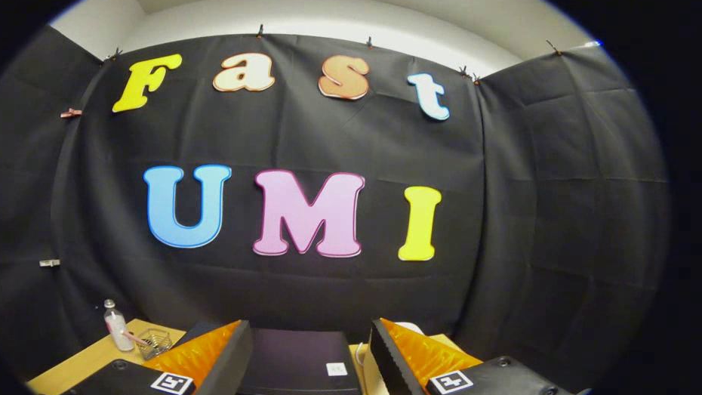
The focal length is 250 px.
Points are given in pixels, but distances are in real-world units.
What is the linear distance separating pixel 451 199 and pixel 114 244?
1.328 metres

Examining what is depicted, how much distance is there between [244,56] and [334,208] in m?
0.814

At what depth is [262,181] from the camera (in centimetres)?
76.0

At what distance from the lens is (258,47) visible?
2.722 feet

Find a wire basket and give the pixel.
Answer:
(154, 342)

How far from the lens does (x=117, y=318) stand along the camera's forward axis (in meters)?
0.343

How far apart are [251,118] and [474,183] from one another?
36.56 inches

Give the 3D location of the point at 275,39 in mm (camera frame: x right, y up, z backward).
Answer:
(-287, 827, -851)

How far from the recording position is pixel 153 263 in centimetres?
63.3

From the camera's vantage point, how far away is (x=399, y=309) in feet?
2.675

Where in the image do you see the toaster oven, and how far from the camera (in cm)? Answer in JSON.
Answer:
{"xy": [297, 380], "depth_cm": 26.0}

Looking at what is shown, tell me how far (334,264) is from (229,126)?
2.153ft

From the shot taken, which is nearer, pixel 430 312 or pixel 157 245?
pixel 157 245

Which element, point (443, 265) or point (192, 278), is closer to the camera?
point (192, 278)

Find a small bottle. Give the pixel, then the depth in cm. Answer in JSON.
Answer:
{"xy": [117, 327], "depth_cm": 32.6}

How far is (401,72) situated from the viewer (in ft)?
3.236

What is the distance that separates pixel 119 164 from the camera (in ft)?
2.062

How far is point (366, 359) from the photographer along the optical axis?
52.1cm

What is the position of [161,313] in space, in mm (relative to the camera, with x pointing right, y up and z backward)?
(-683, -475, -607)
